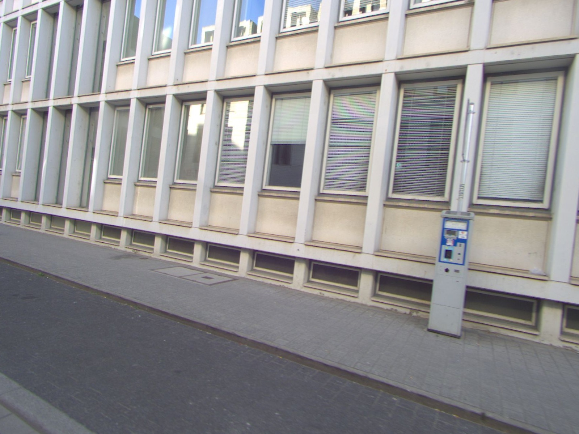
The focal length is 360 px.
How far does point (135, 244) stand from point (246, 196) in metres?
3.86

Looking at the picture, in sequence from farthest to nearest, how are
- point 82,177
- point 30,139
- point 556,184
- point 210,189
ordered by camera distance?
1. point 30,139
2. point 82,177
3. point 210,189
4. point 556,184

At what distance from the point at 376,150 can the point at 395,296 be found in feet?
8.00

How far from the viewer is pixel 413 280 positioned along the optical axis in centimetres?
612

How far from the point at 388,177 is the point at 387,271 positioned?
1582 millimetres

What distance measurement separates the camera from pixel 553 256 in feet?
16.7

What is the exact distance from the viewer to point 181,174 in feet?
29.0

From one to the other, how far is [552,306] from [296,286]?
3931 mm

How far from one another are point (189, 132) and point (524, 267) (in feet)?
24.1

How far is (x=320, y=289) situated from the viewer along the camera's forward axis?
6653 millimetres

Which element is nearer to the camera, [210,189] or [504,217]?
[504,217]

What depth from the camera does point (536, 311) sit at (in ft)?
17.6

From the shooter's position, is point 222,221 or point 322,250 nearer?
point 322,250

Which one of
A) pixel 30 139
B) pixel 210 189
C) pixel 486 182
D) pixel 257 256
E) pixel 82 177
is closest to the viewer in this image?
pixel 486 182

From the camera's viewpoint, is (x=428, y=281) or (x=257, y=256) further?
(x=257, y=256)

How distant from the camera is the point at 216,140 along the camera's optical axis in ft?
26.7

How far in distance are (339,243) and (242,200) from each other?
7.81 ft

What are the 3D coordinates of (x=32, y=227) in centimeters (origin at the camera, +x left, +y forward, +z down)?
(843, 1130, 32)

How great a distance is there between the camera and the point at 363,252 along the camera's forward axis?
20.4ft

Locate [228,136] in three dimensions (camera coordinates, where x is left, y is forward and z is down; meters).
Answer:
(1.41, 8.19, -1.77)

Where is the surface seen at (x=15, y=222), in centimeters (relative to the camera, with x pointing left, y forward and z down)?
(966, 1208, 17)

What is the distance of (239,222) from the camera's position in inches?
304

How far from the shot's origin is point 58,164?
11.2 metres
